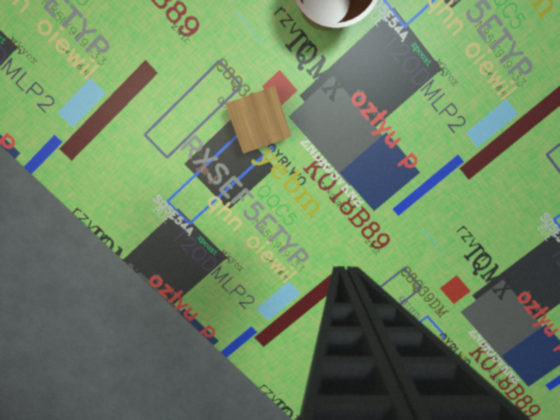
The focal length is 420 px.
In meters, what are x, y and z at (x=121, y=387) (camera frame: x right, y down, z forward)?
(-0.463, 0.517, 1.224)

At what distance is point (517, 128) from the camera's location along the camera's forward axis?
39.3cm

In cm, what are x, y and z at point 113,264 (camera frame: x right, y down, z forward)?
(-44.9, 14.7, 113.0)

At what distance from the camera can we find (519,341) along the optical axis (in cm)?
44.8

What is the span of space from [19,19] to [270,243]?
0.991 feet

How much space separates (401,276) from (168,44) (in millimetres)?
315

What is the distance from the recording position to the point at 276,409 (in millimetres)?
1243

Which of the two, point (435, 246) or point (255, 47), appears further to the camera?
point (435, 246)

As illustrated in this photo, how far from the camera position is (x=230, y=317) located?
0.440m

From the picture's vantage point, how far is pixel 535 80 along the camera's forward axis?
15.05 inches

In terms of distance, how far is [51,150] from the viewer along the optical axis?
397 mm

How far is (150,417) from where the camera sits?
4.100 ft

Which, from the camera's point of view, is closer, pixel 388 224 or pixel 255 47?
pixel 255 47

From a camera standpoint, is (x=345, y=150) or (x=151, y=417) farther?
(x=151, y=417)

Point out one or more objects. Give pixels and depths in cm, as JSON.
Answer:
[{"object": "cube", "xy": [258, 119], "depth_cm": 34.8}]

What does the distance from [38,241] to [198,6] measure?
975 mm

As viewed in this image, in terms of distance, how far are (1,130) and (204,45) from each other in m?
0.207

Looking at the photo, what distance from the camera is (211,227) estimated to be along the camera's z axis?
16.38 inches
